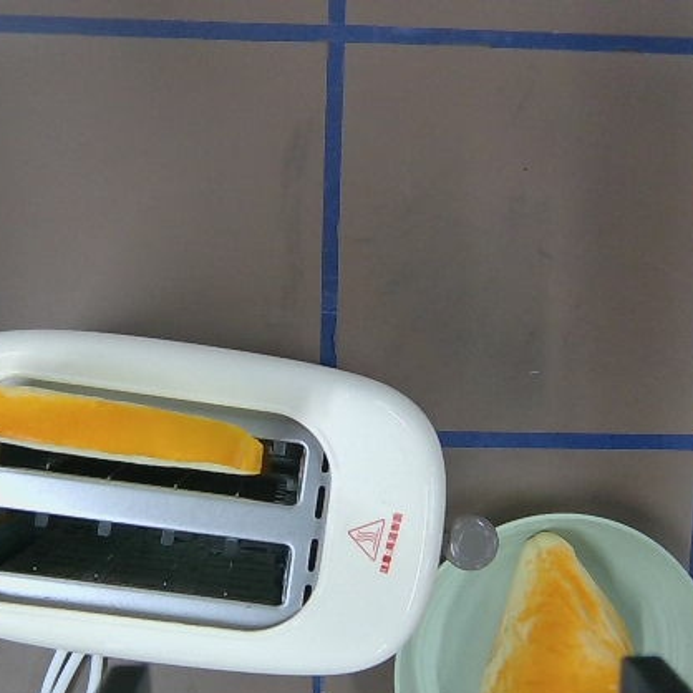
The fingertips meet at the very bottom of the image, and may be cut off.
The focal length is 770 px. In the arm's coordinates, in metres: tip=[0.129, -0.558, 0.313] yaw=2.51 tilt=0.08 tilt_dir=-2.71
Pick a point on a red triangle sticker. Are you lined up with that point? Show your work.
Red triangle sticker: pixel (370, 534)
Spot straight below the gripper: (339, 525)
Offset right in the image: about 0.012 m
Offset up in the image: about -0.003 m
Image right, in the arm's axes = (cos(yaw), sin(yaw)) = (cos(2.51), sin(2.51)) = (-0.807, 0.590)
Image up, in the arm's axes = (-sin(yaw), cos(yaw)) = (-0.590, -0.807)
Move = offset right * image right + offset up * image up = 0.012 * (-0.807, 0.590) + (-0.003) * (-0.590, -0.807) = (-0.008, 0.010) m
Target = tip + move = (0.129, -0.558) + (-0.008, 0.010) = (0.121, -0.548) m
Distance to move = sqrt((-0.008)^2 + 0.010^2) = 0.013 m
Lined up (within 0.02 m)? 0.013 < 0.02, so yes
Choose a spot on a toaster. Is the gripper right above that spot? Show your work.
Toaster: pixel (295, 567)
Spot straight below the gripper: (339, 525)
Offset right in the image: about -0.018 m
Offset up in the image: about -0.018 m
Image right, in the arm's axes = (cos(yaw), sin(yaw)) = (cos(2.51), sin(2.51)) = (-0.807, 0.590)
Image up, in the arm's axes = (-sin(yaw), cos(yaw)) = (-0.590, -0.807)
Move = offset right * image right + offset up * image up = -0.018 * (-0.807, 0.590) + (-0.018) * (-0.590, -0.807) = (0.025, 0.004) m
Target = tip + move = (0.129, -0.558) + (0.025, 0.004) = (0.154, -0.554) m
Distance to move = sqrt(0.025^2 + 0.004^2) = 0.025 m
Lined up (within 0.02 m)? 0.025 >= 0.02, so no
